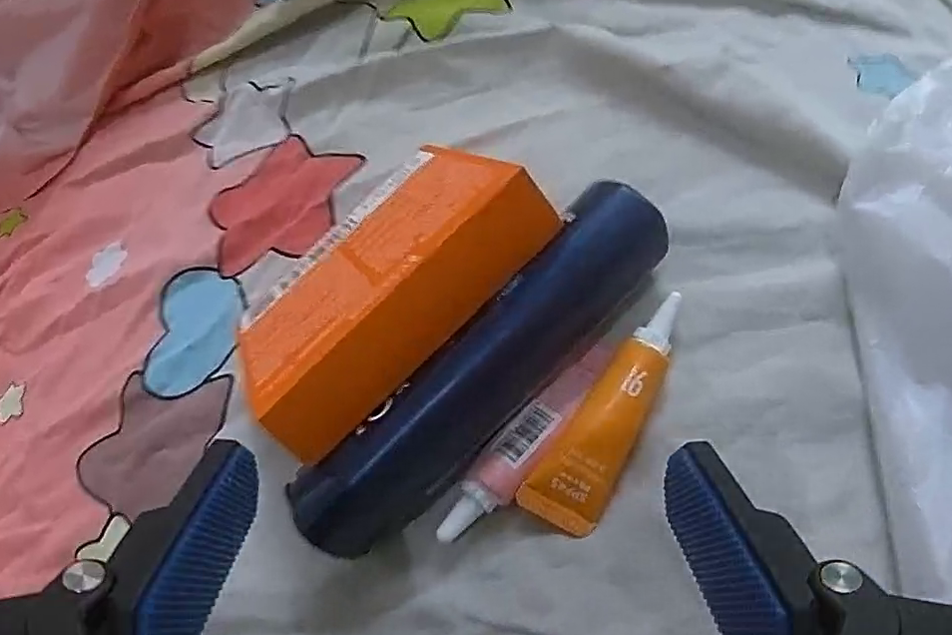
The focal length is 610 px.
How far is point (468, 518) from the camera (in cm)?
16.5
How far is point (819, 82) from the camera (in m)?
0.199
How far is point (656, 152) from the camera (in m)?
0.211
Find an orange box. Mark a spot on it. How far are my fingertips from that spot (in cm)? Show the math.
Where the fingertips would meet: at (465, 459), depth ≈ 12.9 cm
Orange box: at (433, 245), depth ≈ 16.1 cm
Ahead = object depth - fingertip depth = 16.1 - 12.9 = 3.2 cm
Right of the fingertips ≈ -0.8 cm
Down from the fingertips ≈ -4.8 cm
Distance = √(ahead² + right² + down²) = √(3.2² + (-0.8)² + (-4.8)²) = 5.8 cm
